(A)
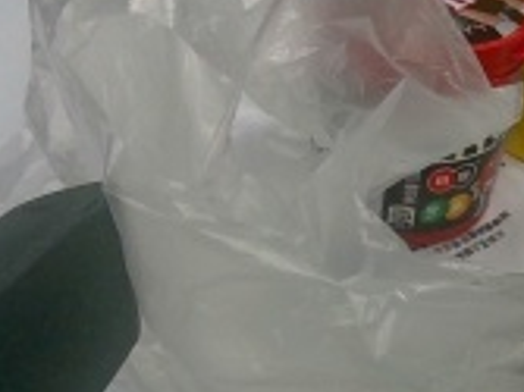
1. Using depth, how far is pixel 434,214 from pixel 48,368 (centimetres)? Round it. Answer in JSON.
{"value_cm": 16}
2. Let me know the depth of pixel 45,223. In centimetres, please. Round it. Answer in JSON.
{"value_cm": 8}
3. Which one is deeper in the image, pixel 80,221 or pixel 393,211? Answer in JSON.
{"value": "pixel 393,211"}
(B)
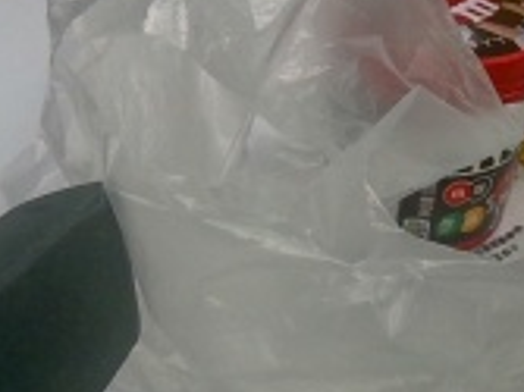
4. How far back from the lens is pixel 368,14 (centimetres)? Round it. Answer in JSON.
{"value_cm": 12}
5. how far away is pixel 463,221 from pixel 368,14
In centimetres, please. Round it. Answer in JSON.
{"value_cm": 10}
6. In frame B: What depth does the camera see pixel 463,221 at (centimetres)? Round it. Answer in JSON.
{"value_cm": 21}
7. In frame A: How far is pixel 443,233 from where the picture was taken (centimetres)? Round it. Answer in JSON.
{"value_cm": 22}
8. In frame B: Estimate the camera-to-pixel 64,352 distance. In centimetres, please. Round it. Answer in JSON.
{"value_cm": 8}
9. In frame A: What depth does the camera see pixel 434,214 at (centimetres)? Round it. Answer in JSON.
{"value_cm": 21}
